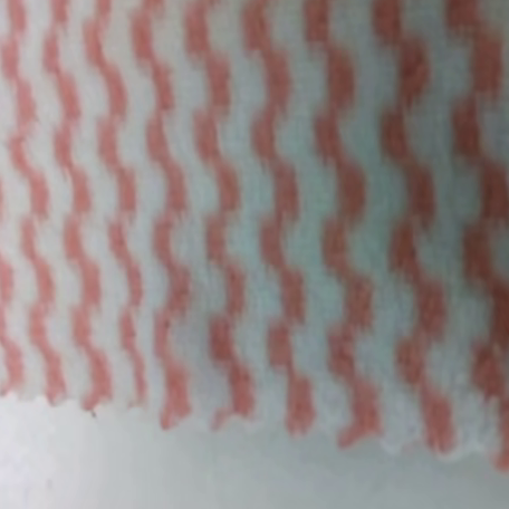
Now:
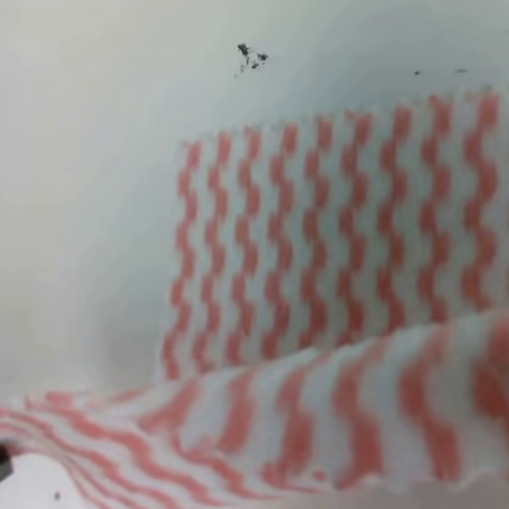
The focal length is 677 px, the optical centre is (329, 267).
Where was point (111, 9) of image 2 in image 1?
out of view
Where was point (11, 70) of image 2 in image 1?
out of view
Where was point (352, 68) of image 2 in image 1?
out of view
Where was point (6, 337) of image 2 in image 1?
out of view
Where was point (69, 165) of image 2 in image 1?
out of view
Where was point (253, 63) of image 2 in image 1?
out of view
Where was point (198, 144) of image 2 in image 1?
out of view
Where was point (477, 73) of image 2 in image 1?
out of view
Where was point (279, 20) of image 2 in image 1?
out of view
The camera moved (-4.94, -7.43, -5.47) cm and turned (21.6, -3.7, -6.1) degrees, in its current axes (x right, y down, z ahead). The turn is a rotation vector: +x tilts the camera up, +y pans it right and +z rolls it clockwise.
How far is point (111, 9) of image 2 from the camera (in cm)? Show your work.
In image 1: out of view, so can't triangulate
Depth by eye ≈ 30.9 cm
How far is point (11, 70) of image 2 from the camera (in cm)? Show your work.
In image 1: out of view, so can't triangulate
Depth by eye ≈ 33.3 cm
